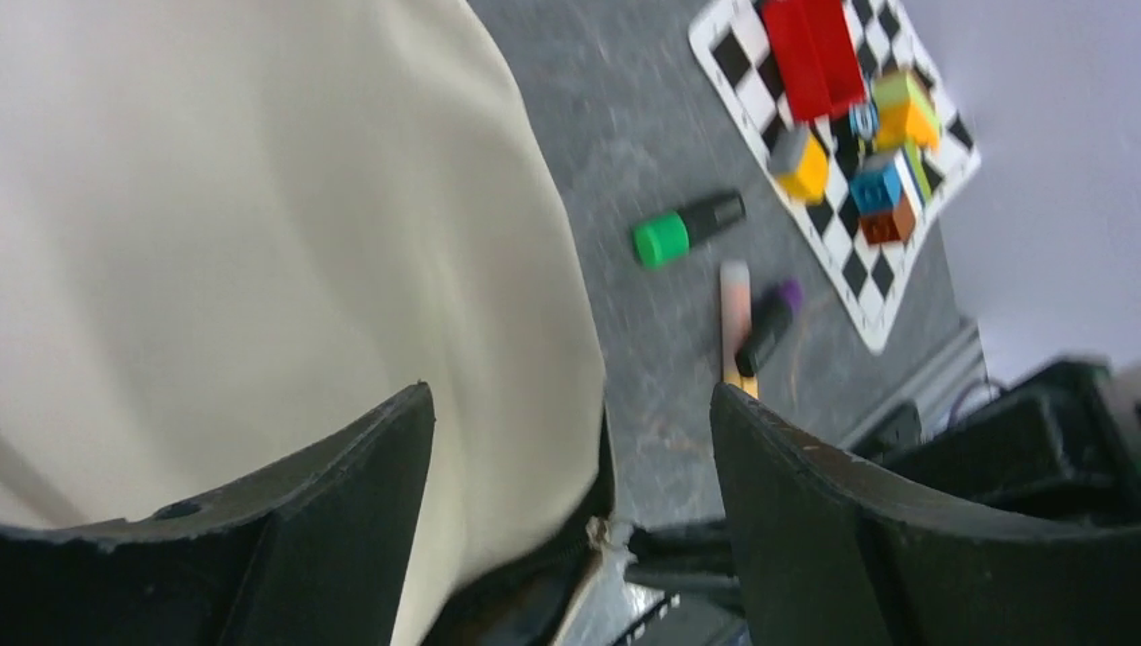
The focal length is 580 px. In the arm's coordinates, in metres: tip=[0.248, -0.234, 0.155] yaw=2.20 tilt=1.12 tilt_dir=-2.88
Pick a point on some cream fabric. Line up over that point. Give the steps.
Cream fabric: pixel (271, 296)
Going straight down, the gripper lands at: (387, 395)
Offset right in the image ≈ -0.051 m
Offset up in the image ≈ 0.040 m
Image right, in the arm's axes = (cos(yaw), sin(yaw)) = (cos(2.20), sin(2.20)) = (-0.589, 0.808)
Image up, in the arm's axes = (-sin(yaw), cos(yaw)) = (-0.808, -0.589)
Move = offset right × image right + offset up × image up = -0.051 × (-0.589, 0.808) + 0.040 × (-0.808, -0.589) = (-0.002, -0.065) m
Goal = tip + move = (0.248, -0.234) + (-0.002, -0.065) = (0.246, -0.299) m
Length of the move = √((-0.002)² + (-0.065)²) = 0.065 m
Lined up before moving (within 0.02 m)? 0.065 ≥ 0.02, so no
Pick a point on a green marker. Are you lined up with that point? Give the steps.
Green marker: pixel (686, 225)
Going straight down, the gripper lands at: (387, 395)
Offset right in the image ≈ 0.180 m
Offset up in the image ≈ 0.105 m
Image right, in the arm's axes = (cos(yaw), sin(yaw)) = (cos(2.20), sin(2.20)) = (-0.589, 0.808)
Image up, in the arm's axes = (-sin(yaw), cos(yaw)) = (-0.808, -0.589)
Move = offset right × image right + offset up × image up = 0.180 × (-0.589, 0.808) + 0.105 × (-0.808, -0.589) = (-0.191, 0.084) m
Goal = tip + move = (0.248, -0.234) + (-0.191, 0.084) = (0.057, -0.150) m
Length of the move = √((-0.191)² + 0.084²) = 0.209 m
Lined up (within 0.02 m)? 0.209 ≥ 0.02, so no
